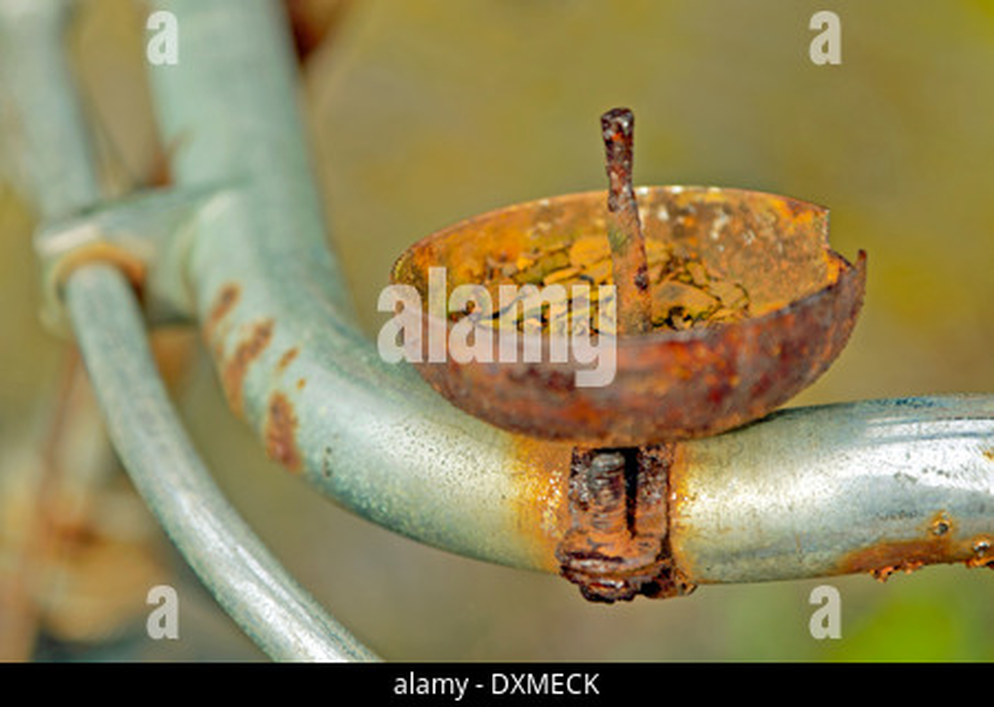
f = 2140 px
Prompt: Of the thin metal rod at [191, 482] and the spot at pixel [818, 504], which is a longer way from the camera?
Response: thin metal rod at [191, 482]

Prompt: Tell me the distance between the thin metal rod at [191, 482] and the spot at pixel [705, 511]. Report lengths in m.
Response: 0.084

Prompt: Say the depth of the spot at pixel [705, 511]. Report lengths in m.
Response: 0.274

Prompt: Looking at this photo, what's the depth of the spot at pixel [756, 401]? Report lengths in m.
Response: 0.259

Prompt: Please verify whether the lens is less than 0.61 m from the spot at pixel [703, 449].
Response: yes

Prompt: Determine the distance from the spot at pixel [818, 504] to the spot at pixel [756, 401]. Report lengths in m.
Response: 0.019

